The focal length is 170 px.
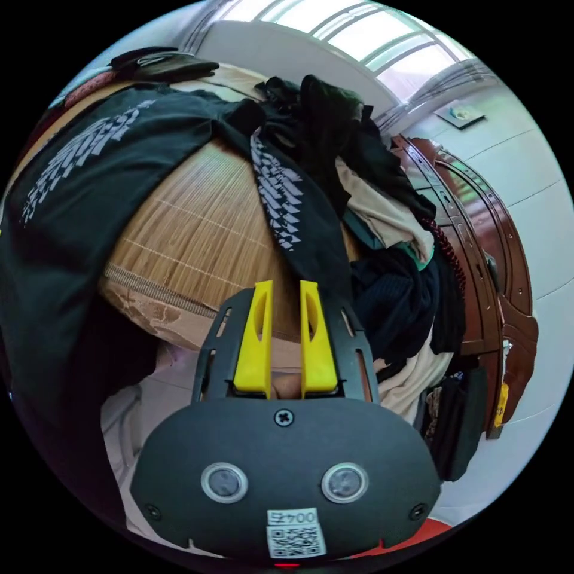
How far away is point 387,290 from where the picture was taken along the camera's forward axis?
1.027ft

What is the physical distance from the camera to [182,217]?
0.193 metres

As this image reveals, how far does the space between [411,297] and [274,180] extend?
1.228ft

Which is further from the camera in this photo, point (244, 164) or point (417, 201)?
point (417, 201)

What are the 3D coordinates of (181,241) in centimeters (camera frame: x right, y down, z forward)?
(-14.0, -6.6, 18.7)

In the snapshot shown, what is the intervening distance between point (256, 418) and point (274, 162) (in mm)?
412

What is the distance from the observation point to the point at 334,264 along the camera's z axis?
290 millimetres

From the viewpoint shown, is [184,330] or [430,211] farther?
[430,211]

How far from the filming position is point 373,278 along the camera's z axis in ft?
1.120

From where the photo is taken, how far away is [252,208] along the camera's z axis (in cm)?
26.0

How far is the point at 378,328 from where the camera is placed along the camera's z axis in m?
0.302

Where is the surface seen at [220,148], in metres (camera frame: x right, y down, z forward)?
(-0.146, -0.305, 0.260)

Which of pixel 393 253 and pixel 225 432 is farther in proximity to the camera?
pixel 393 253

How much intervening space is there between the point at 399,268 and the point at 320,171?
0.977 ft

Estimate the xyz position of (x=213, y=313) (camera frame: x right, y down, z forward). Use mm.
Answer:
(-92, 24, 191)

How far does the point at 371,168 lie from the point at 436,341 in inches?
22.44

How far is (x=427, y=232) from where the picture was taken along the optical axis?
41.0cm

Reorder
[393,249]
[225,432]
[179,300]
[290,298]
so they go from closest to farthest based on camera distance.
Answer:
[225,432], [179,300], [290,298], [393,249]

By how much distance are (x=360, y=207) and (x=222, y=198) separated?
1.085ft

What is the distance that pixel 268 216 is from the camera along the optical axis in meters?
0.268

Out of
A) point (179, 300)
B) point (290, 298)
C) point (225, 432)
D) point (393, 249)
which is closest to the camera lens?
point (225, 432)

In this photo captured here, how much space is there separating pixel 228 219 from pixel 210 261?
77mm

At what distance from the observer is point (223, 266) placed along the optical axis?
211 millimetres
